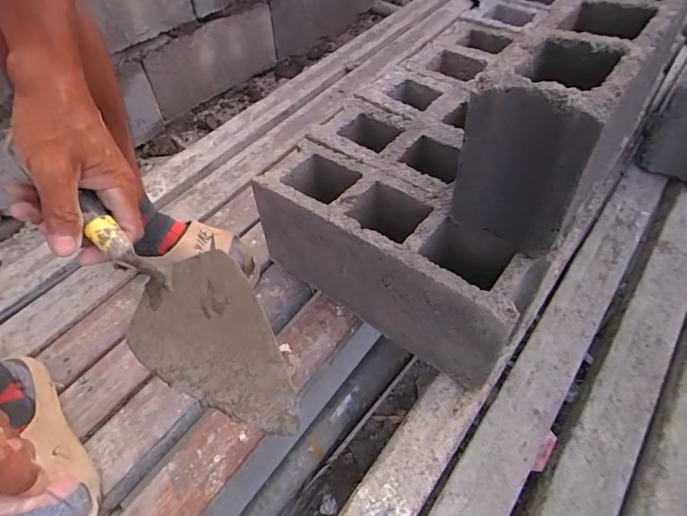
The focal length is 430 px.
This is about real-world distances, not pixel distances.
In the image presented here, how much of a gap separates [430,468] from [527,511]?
0.417 ft

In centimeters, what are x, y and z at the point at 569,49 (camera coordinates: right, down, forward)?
(23.3, -21.5, 44.3)

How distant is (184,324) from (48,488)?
15.9 cm

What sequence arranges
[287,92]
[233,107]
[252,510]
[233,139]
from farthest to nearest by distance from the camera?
[233,107], [287,92], [233,139], [252,510]

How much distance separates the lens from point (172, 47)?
0.97 m

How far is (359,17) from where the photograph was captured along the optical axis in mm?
1432

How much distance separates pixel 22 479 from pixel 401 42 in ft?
4.05

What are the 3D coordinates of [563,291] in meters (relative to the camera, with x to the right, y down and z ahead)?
(0.357, 0.054, 0.698)

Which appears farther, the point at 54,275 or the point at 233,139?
the point at 233,139

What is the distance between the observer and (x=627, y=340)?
0.66 m

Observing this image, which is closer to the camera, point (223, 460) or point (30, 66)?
point (30, 66)

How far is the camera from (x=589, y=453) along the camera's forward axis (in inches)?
21.69

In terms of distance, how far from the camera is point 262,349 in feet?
1.11

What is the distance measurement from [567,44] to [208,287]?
1.427 ft

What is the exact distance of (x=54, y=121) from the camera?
11.89 inches

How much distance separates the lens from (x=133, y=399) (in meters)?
0.60

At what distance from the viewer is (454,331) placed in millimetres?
522

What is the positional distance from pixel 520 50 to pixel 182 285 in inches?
15.84

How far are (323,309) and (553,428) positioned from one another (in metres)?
0.36

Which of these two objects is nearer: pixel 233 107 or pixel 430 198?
pixel 430 198

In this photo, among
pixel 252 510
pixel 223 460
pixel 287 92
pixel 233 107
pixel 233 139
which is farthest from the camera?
pixel 233 107

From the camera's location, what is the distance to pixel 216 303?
1.181 ft

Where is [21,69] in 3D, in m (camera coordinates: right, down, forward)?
(-0.219, -0.128, 0.293)
